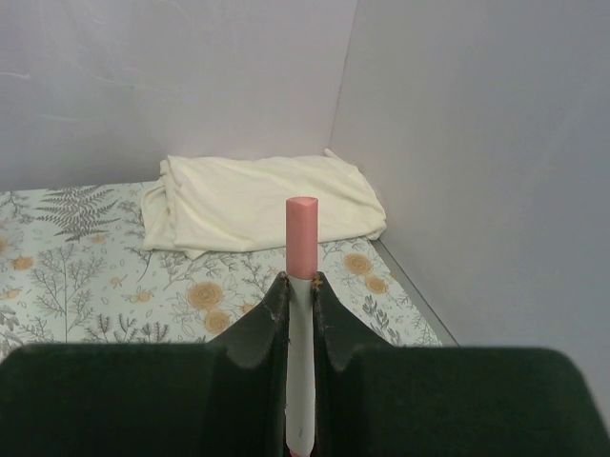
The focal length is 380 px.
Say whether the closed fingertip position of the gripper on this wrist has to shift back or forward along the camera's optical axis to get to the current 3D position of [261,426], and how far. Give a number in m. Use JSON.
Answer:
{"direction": "back", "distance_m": 0.090}

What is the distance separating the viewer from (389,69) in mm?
523

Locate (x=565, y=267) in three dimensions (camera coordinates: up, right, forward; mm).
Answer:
(-30, 230, 327)

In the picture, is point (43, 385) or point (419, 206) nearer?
point (43, 385)

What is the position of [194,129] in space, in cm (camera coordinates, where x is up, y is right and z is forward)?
(16.5, -17.6, 59.6)

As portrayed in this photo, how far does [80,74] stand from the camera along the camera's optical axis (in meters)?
0.494

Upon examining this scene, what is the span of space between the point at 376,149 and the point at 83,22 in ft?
1.387

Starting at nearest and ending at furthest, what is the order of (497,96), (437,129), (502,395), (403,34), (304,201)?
(502,395), (304,201), (497,96), (437,129), (403,34)

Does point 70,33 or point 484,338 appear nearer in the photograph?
point 484,338

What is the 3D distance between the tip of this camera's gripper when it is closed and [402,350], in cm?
11.5

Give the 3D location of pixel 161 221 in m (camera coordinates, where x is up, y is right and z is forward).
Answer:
(0.015, -0.191, 0.495)

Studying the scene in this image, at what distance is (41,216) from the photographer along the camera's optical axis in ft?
1.583

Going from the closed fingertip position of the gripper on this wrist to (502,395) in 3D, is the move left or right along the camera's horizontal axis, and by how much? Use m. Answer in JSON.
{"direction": "right", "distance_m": 0.018}

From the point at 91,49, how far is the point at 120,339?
375mm

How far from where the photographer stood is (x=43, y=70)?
477 mm

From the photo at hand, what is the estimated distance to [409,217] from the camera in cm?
51.5

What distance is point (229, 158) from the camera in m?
0.649

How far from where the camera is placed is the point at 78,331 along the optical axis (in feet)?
1.207

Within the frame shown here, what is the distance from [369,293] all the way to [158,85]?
1.366 ft

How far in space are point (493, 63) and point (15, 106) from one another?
1.913 feet

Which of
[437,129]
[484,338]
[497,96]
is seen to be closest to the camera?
[497,96]

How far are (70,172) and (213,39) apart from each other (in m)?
0.295

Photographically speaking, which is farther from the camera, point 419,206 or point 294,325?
point 419,206

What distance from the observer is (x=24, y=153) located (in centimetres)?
52.5

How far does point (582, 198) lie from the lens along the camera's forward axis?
309 millimetres

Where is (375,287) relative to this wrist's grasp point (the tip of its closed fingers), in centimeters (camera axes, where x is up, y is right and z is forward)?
(-5.0, 9.0, 32.7)

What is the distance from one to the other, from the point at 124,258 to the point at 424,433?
478 mm
